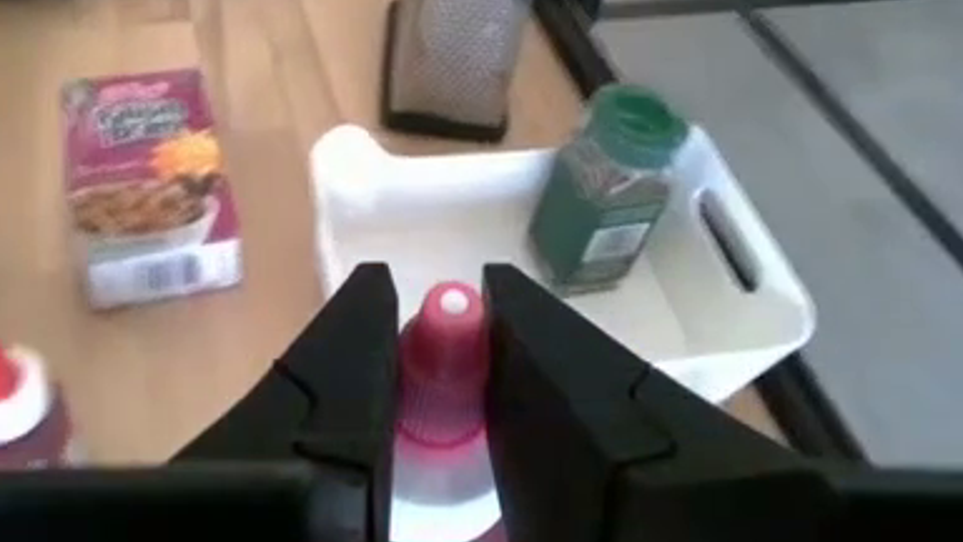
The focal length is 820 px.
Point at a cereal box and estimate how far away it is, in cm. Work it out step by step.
Position in the image: (149, 184)
Edges: (69, 198), (222, 171)
Apparent span = √((222 − 69)² + (198 − 171)²) = 155 px
True span ≈ 7.3 cm
Distance = focal length × true span / apparent span = 820 × 7.3 / 155 = 38.6 cm
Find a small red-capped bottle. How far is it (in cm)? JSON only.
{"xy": [8, 407], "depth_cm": 25.7}
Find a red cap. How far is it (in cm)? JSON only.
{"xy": [445, 345], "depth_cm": 9.2}
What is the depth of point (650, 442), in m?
0.062
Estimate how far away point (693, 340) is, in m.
0.400
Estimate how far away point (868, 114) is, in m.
1.916
